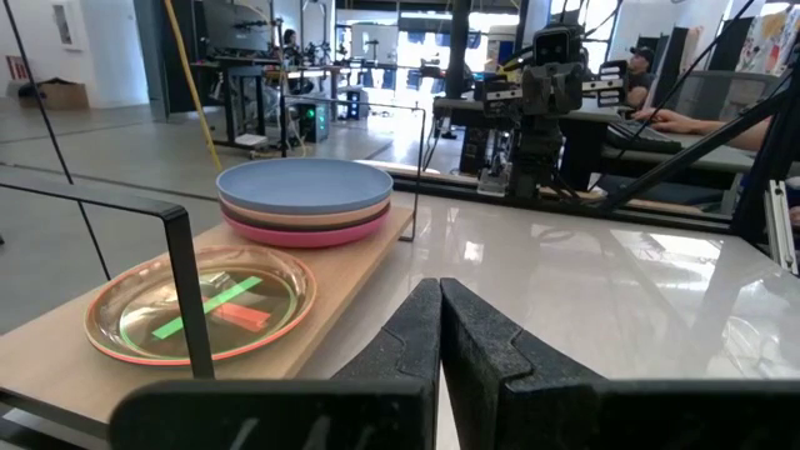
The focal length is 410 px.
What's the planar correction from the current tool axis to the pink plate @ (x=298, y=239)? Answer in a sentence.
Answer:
The in-plane displacement from the gripper axis to the pink plate @ (x=298, y=239) amounts to 0.12 meters left and 0.09 meters down.
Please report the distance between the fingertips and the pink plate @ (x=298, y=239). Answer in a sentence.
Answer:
From the end effector fingertips to the pink plate it is 0.32 meters.
